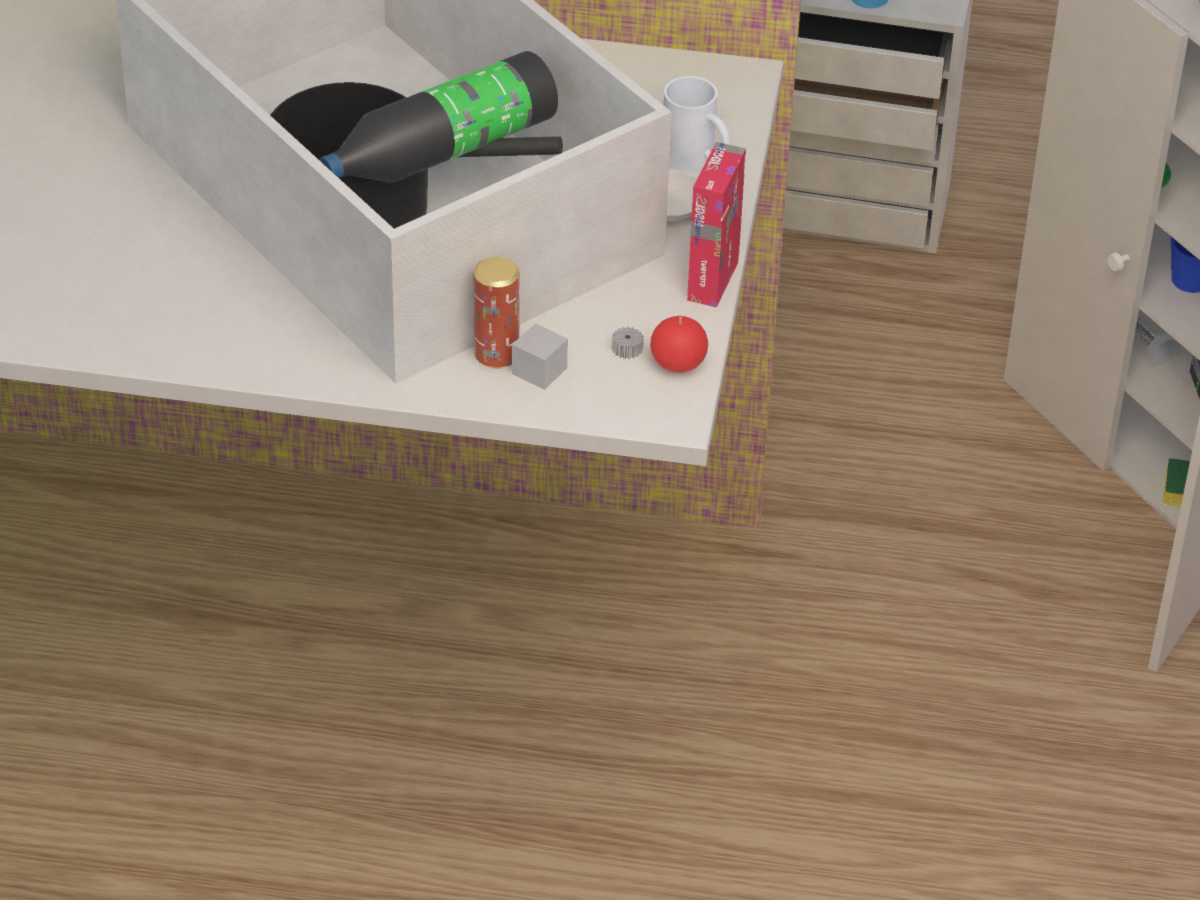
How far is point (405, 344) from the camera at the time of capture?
12.205 feet

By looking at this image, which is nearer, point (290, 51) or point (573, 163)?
point (573, 163)

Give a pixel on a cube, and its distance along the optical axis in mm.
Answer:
(539, 356), 3720 mm

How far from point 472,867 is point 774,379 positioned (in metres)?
1.113

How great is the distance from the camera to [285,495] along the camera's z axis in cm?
496.1

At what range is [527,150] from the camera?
3860 mm

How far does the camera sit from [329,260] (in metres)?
3.758

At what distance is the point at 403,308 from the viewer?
12.076 feet

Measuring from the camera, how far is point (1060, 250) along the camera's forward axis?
4908mm

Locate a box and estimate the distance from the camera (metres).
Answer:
(716,224), 3.773 metres

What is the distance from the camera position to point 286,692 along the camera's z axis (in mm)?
4665

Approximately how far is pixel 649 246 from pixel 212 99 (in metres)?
0.555

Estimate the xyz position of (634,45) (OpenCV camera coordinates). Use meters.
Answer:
(0.046, -0.535, 4.240)

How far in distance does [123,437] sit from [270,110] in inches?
41.00

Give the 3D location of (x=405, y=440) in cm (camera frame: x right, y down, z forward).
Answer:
(-29.9, -1.5, 492.2)

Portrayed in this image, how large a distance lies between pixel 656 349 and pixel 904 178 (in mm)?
1658

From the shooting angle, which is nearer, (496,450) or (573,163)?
(573,163)

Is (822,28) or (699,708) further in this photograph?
(822,28)

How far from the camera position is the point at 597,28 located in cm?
433.3
